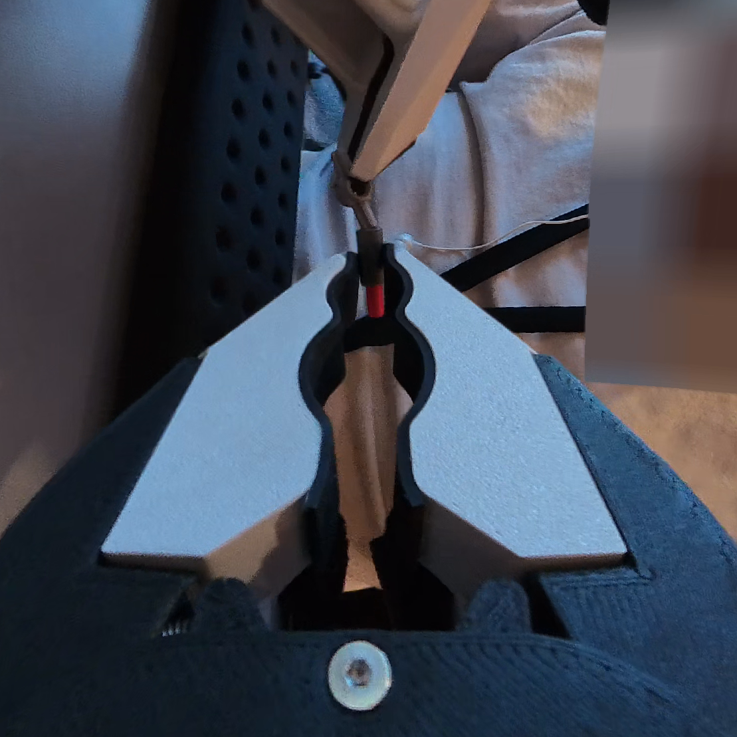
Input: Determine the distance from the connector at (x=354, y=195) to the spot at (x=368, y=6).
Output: 4.9 cm
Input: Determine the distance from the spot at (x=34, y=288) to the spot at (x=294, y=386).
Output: 11.8 cm
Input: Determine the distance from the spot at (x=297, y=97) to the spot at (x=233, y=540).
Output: 28.1 cm
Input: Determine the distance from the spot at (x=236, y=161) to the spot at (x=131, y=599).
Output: 20.5 cm
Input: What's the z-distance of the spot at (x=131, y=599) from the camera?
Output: 6.4 cm
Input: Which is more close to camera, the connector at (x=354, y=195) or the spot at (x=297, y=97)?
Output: The connector at (x=354, y=195)
